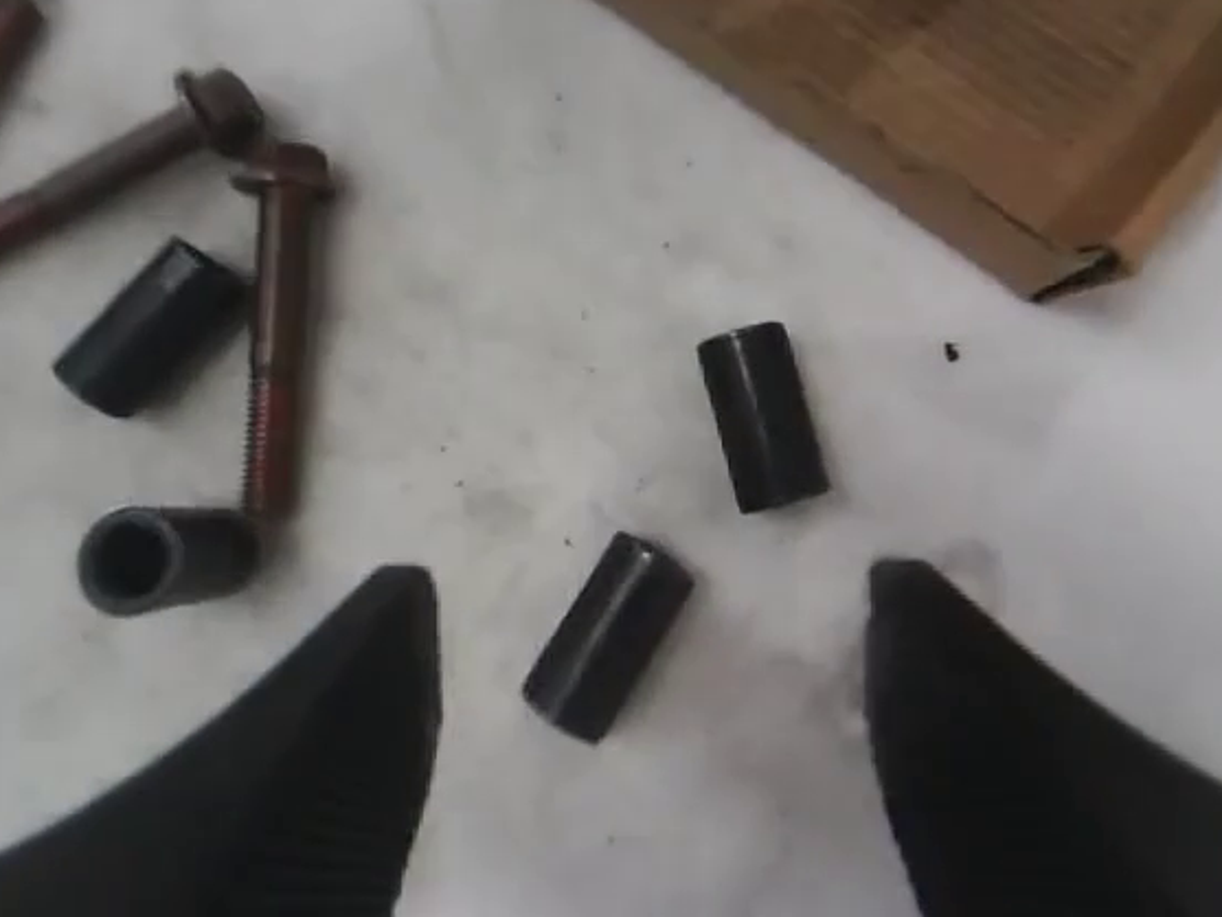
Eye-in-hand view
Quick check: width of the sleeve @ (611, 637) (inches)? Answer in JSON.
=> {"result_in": 0.7}
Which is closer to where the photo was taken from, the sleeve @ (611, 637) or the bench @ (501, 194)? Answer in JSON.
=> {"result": "sleeve"}
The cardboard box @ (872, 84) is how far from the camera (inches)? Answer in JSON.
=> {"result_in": 9.0}
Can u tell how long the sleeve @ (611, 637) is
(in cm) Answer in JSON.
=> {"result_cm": 3.6}
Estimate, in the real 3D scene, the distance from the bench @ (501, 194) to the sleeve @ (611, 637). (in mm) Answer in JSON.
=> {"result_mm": 94}
